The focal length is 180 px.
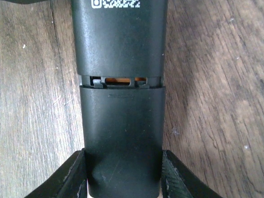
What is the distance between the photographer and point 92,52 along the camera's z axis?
0.074 m

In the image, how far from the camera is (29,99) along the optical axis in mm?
130

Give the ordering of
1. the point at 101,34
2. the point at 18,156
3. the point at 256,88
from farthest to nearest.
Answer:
the point at 18,156 → the point at 256,88 → the point at 101,34

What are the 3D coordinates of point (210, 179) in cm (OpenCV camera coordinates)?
(4.2, 4.3, 9.5)

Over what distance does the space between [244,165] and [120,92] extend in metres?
0.075

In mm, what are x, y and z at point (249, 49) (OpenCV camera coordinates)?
(63, -27, 95)

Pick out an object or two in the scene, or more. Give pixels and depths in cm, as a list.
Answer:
- battery cover (120, 138): 8.2 cm

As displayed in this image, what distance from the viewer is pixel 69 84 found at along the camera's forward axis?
0.122 metres

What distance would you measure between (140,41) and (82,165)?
0.211 ft

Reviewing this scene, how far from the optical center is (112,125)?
81 mm

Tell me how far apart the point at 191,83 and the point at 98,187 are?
75mm

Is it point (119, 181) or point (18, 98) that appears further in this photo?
point (18, 98)

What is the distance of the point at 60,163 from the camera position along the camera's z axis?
0.120 metres

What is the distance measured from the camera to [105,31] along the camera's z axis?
7.1 cm

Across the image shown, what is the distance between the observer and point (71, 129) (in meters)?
0.119

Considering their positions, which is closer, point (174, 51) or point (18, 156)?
point (174, 51)

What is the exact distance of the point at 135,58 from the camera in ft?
0.241
